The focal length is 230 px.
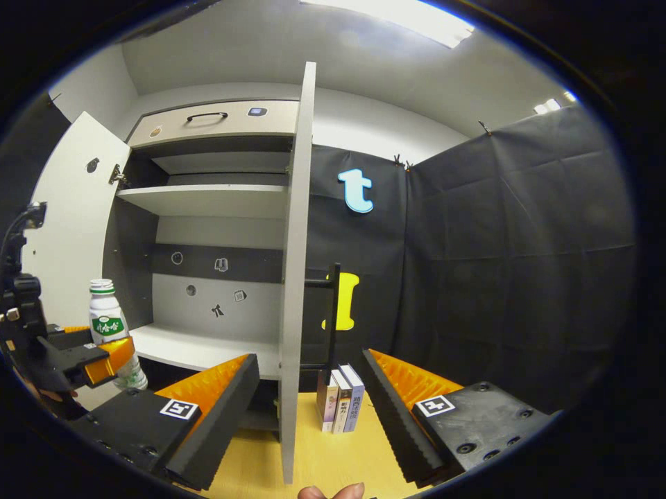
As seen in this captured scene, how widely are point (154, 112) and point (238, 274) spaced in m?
0.69

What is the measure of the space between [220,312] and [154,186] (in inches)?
21.88

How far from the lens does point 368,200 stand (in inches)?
46.09

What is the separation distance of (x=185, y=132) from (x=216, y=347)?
0.67 metres

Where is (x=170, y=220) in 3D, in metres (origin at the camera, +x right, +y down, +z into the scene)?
(-0.584, -0.128, 0.644)

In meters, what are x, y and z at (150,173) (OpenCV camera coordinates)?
(-0.581, -0.292, 0.500)

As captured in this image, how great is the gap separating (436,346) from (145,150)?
140.0 cm

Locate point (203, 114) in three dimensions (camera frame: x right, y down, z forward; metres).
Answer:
(-0.319, -0.407, 0.404)

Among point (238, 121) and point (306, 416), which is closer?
point (238, 121)

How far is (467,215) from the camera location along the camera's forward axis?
0.86 m

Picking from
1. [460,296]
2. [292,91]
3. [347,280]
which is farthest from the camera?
[292,91]

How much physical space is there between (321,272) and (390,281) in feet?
1.27

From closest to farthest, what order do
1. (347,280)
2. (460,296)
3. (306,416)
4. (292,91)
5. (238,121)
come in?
1. (238,121)
2. (306,416)
3. (460,296)
4. (347,280)
5. (292,91)

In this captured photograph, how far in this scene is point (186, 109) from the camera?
40.1 cm

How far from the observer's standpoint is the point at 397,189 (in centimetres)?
124.5

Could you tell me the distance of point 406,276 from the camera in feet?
3.82

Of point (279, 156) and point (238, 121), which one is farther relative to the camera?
point (279, 156)

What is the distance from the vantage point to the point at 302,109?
0.19 m

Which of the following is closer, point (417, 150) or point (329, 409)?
point (329, 409)

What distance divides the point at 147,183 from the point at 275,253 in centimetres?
52.5

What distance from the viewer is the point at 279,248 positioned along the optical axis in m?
0.74

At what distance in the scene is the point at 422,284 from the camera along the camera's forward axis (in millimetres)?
1059

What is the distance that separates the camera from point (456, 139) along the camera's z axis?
223.1 cm
